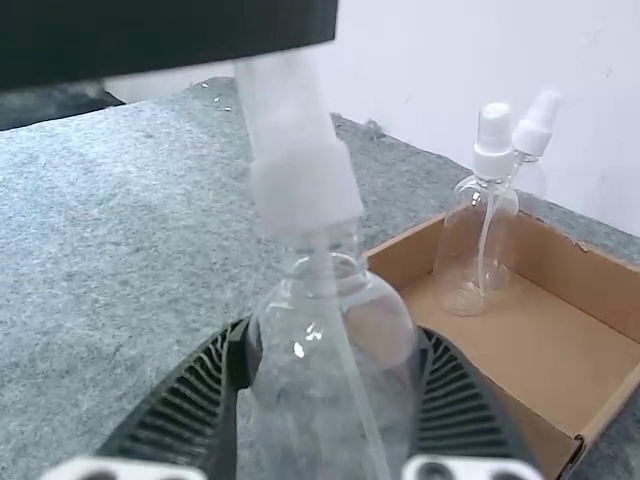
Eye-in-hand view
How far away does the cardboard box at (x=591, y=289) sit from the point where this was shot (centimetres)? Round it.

about 33 centimetres

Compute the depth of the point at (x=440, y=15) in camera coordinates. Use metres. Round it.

about 0.51 metres

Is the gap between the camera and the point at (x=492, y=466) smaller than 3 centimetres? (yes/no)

no

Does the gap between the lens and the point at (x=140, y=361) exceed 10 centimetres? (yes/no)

yes

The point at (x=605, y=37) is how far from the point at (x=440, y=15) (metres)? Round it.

about 0.18 metres

